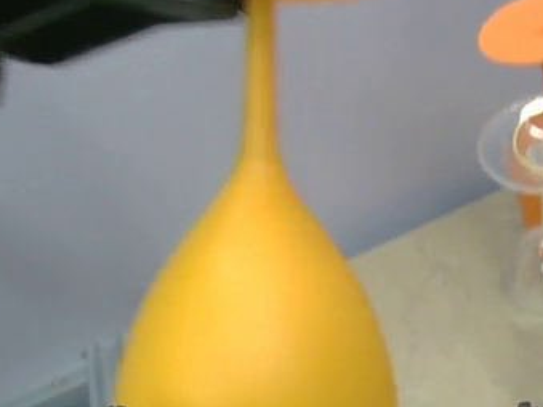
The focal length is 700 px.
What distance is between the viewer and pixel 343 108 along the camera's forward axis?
0.724 m

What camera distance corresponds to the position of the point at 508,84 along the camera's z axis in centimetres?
75.2

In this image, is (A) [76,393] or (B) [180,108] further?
(A) [76,393]

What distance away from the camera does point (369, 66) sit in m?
0.704

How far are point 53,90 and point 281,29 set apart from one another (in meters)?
0.210

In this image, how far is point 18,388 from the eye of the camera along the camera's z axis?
2.757 feet

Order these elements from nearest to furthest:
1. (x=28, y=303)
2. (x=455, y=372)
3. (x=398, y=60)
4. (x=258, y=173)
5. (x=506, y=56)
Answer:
(x=258, y=173)
(x=506, y=56)
(x=455, y=372)
(x=398, y=60)
(x=28, y=303)

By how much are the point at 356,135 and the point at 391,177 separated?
0.247 feet

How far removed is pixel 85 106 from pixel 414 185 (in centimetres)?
36.9

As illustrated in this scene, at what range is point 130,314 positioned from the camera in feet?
2.687

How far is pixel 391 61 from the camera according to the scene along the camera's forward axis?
0.706m

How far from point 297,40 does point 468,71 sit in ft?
0.638

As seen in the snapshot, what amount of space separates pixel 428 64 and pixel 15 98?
1.301 feet

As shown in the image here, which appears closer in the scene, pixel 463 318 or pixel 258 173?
pixel 258 173

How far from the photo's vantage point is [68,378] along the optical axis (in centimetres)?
82.5

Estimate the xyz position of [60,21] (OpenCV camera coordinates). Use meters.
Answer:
(-0.058, -0.050, 0.203)

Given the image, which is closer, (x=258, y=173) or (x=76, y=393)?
(x=258, y=173)

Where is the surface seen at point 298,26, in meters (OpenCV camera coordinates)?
(0.027, -0.163, 0.661)

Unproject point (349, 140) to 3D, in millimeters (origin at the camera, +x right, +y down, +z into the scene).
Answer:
(85, -67, 747)

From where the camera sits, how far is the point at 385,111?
73.8cm

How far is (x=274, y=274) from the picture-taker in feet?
0.550

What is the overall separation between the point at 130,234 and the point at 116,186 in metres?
0.063

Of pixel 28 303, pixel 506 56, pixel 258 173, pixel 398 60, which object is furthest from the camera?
pixel 28 303
